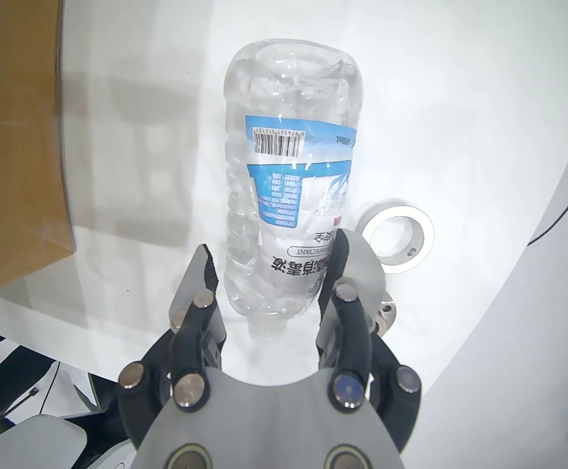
**Question:** Checking: how far is the point at (262, 453) from my camera right now? (Unit: cm) Roughly is fine.
**Answer:** 5

**Question:** Is distance camera to the point at (103, 293) smaller than 10 cm? Write 1 for yes and 0 for no.
**Answer:** 0

**Question:** Looking at this photo, what's the depth of the point at (307, 49)? (Unit: cm) Roughly is fine.
**Answer:** 9

**Question:** Who is nearer to the camera, the point at (95, 26) or the point at (510, 271)?
**Answer:** point at (95, 26)

**Question:** How far does the point at (103, 293) sit from the point at (95, 26)? (Unit: cm) Roughly is fine.
**Answer:** 23

**Question:** depth from camera for the point at (291, 331)
(Unit: cm) Roughly is fine.
**Answer:** 21

